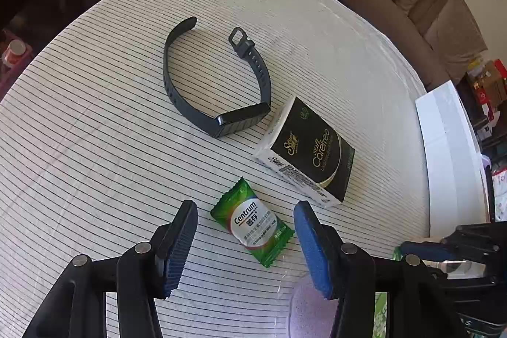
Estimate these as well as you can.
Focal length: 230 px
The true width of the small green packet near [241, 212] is 0.03 m.
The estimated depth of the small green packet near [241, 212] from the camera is 0.14 m.
